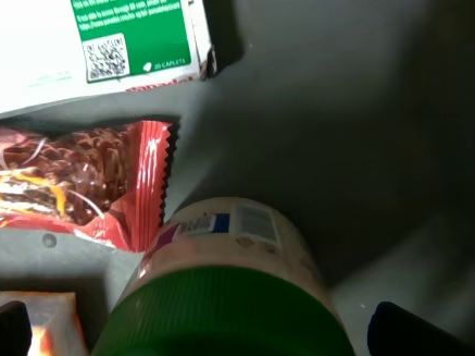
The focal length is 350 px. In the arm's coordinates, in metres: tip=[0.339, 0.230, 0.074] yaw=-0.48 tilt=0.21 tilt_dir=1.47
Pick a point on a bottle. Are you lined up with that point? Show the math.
Bottle: at (228, 250)
Where the gripper would land: (205, 246)
Gap right in the picture ≈ 0.008 m
Gap up in the picture ≈ 0.022 m
Picture right, in the arm's axes = (cos(yaw), sin(yaw)) = (cos(-0.48), sin(-0.48)) = (0.887, -0.462)
Picture up, in the arm's axes = (-sin(yaw), cos(yaw)) = (0.462, 0.887)
Move = gap right × picture right + gap up × picture up = 0.008 × (0.887, -0.462) + 0.022 × (0.462, 0.887) = (0.017, 0.016) m
New position = tip + move = (0.339, 0.230) + (0.017, 0.016) = (0.356, 0.246) m
Length of the move = √(0.017² + 0.016²) = 0.023 m
Lined up (within 0.02 m)? 0.023 ≥ 0.02, so no
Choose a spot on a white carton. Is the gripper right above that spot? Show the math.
White carton: at (12, 54)
Where the gripper would land: (205, 246)
Gap right in the picture ≈ -0.063 m
Gap up in the picture ≈ 0.071 m
Picture right, in the arm's axes = (cos(yaw), sin(yaw)) = (cos(-0.48), sin(-0.48)) = (0.887, -0.462)
Picture up, in the arm's axes = (-sin(yaw), cos(yaw)) = (0.462, 0.887)
Move = gap right × picture right + gap up × picture up = -0.063 × (0.887, -0.462) + 0.071 × (0.462, 0.887) = (-0.023, 0.092) m
New position = tip + move = (0.339, 0.230) + (-0.023, 0.092) = (0.316, 0.322) m
Length of the move = √((-0.023)² + 0.092²) = 0.095 m
Lined up (within 0.02 m)? 0.095 ≥ 0.02, so no
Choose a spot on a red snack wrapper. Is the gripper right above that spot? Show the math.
Red snack wrapper: at (12, 185)
Where the gripper would land: (205, 246)
Gap right in the picture ≈ -0.069 m
Gap up in the picture ≈ 0.027 m
Picture right, in the arm's axes = (cos(yaw), sin(yaw)) = (cos(-0.48), sin(-0.48)) = (0.887, -0.462)
Picture up, in the arm's axes = (-sin(yaw), cos(yaw)) = (0.462, 0.887)
Move = gap right × picture right + gap up × picture up = -0.069 × (0.887, -0.462) + 0.027 × (0.462, 0.887) = (-0.049, 0.056) m
New position = tip + move = (0.339, 0.230) + (-0.049, 0.056) = (0.290, 0.286) m
Length of the move = √((-0.049)² + 0.056²) = 0.074 m
Lined up (within 0.02 m)? 0.074 ≥ 0.02, so no
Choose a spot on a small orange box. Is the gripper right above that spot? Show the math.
Small orange box: at (49, 317)
Where the gripper would land: (205, 246)
Gap right in the picture ≈ -0.061 m
Gap up in the picture ≈ -0.026 m
Picture right, in the arm's axes = (cos(yaw), sin(yaw)) = (cos(-0.48), sin(-0.48)) = (0.887, -0.462)
Picture up, in the arm's axes = (-sin(yaw), cos(yaw)) = (0.462, 0.887)
Move = gap right × picture right + gap up × picture up = -0.061 × (0.887, -0.462) + (-0.026) × (0.462, 0.887) = (-0.066, 0.005) m
New position = tip + move = (0.339, 0.230) + (-0.066, 0.005) = (0.273, 0.235) m
Length of the move = √((-0.066)² + 0.005²) = 0.066 m
Lined up (within 0.02 m)? 0.066 ≥ 0.02, so no
